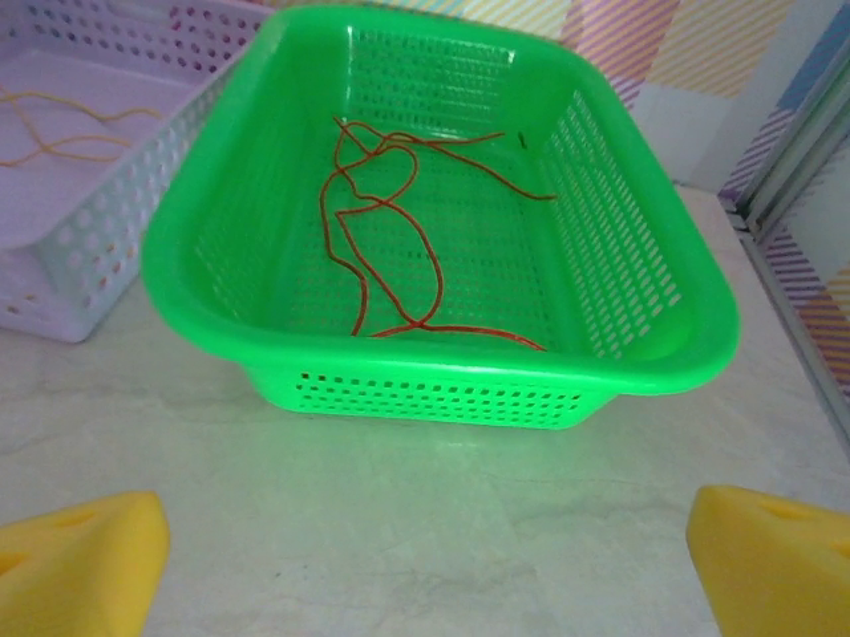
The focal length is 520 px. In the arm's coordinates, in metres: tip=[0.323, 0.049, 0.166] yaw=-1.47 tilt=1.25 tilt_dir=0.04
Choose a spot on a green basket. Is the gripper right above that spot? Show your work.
Green basket: at (603, 272)
Spot straight below the gripper: below the image
Gap right in the image ≈ 0.132 m
Gap up in the image ≈ 0.211 m
Image right, in the arm's axes = (cos(yaw), sin(yaw)) = (cos(-1.47), sin(-1.47)) = (0.101, -0.995)
Image up, in the arm's axes = (-sin(yaw), cos(yaw)) = (0.995, 0.101)
Move = gap right * image right + gap up * image up = 0.132 * (0.101, -0.995) + 0.211 * (0.995, 0.101) = (0.223, -0.110) m
New position = tip + move = (0.323, 0.049) + (0.223, -0.110) = (0.546, -0.061) m
Distance to move = sqrt(0.223^2 + (-0.110)^2) = 0.249 m
Lined up (within 0.02 m)? 0.249 >= 0.02, so no
